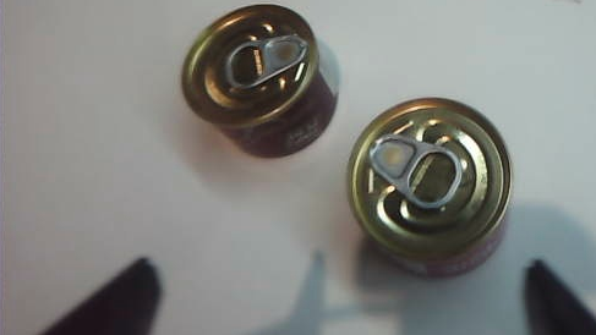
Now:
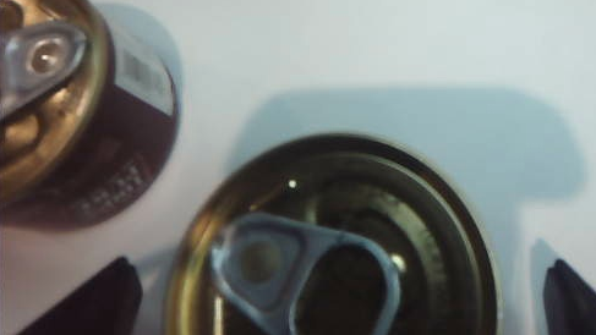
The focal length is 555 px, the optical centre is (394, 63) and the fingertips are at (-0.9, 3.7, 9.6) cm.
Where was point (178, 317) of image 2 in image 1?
[351, 177]
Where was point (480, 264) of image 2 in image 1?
[504, 165]
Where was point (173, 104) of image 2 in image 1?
[336, 92]
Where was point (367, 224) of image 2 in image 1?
[448, 143]
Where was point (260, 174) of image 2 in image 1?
[395, 116]
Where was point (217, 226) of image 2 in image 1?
[372, 138]
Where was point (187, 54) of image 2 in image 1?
[345, 65]
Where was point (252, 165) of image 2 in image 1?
[392, 110]
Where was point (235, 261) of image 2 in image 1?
[381, 154]
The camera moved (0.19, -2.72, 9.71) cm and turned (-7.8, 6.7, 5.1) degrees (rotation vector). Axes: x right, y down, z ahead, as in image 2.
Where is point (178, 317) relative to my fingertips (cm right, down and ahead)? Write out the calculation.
In image 1: (351, 177)
Lens distortion: small
Corrected for the turn = (351, 177) rotated by (7.8, -6.7, -5.1) degrees = (293, 107)
Parallax in y = 107 − 317 = -210 px
Pixels from centre = 107 − 63 = 44 px
Depth = (focal length × move down − pixels from centre × move ahead) ÷ parallax = (555 × (-2.72) − 44 × 9.71) ÷ (-210) = (-1509.6 − 427.24) ÷ (-210) = -1936.84 ÷ (-210) = 9.2 cm
Right of the camera = (x − centre x) × depth ÷ focal length = (178 − 394) × 9.2 ÷ 555 = -3.6 cm
Down from the camera = (y − centre y) × depth ÷ focal length = (317 − 63) × 9.2 ÷ 555 = 4.2 cm
From the fingertips = (right, down, depth) − fingertips = (-3.6, 4.2, 9.2) − (-0.9, 3.7, 9.6) = (-2.7, 0.5, -0.4) cm
Is that point where the fingertips would close? maybe
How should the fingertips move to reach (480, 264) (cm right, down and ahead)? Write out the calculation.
In image 1: (504, 165)
Lens distortion: small
Corrected for the turn = (504, 165) rotated by (7.8, -6.7, -5.1) degrees = (442, 80)
Parallax in y = 80 − 264 = -184 px
Pixels from centre = 80 − 63 = 17 px
Depth = (focal length × move down − pixels from centre × move ahead) ÷ parallax = (555 × (-2.72) − 17 × 9.71) ÷ (-184) = (-1509.6 − 165.07) ÷ (-184) = -1674.67 ÷ (-184) = 9.1 cm
Right of the camera = (x − centre x) × depth ÷ focal length = (480 − 394) × 9.1 ÷ 555 = 1.4 cm
Down from the camera = (y − centre y) × depth ÷ focal length = (264 − 63) × 9.1 ÷ 555 = 3.3 cm
From the fingertips = (right, down, depth) − fingertips = (1.4, 3.3, 9.1) − (-0.9, 3.7, 9.6) = (2.3, -0.4, -0.5) cm
Is that point where the fingertips would close? maybe
